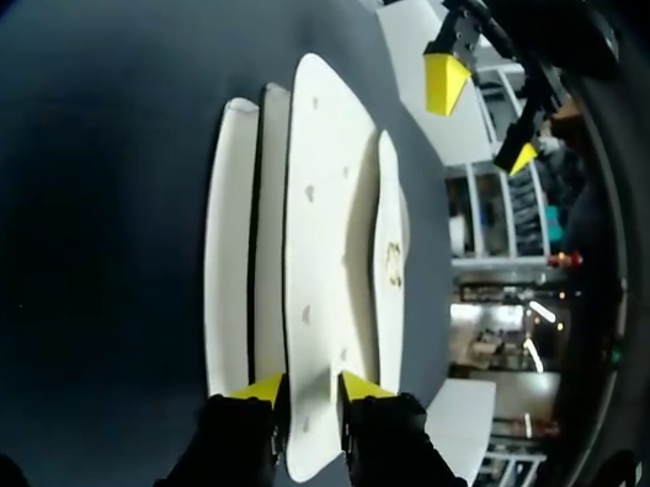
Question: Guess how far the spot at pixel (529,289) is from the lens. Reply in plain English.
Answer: The distance from the camera to the spot at pixel (529,289) is 180.5 centimeters.

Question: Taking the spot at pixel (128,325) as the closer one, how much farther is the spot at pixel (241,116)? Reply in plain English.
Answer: The additional distance from the camera to the spot at pixel (241,116), beyond the spot at pixel (128,325), is 5.8 centimeters.

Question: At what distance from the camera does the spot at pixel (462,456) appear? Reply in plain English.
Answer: In this image, the depth of the spot at pixel (462,456) is roughly 27.9 centimeters.

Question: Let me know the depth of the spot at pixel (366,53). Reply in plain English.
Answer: The spot at pixel (366,53) appears at a camera distance of 33.2 centimeters.

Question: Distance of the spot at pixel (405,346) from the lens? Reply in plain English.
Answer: The scene depth at the spot at pixel (405,346) is 32.3 centimeters.

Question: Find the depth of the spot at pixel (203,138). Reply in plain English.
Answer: Looking through the camera, the spot at pixel (203,138) is about 12.4 centimeters away.

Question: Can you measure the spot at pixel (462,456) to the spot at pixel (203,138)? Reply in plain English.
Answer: The spot at pixel (462,456) and the spot at pixel (203,138) sit about 52.5 centimeters from each other.

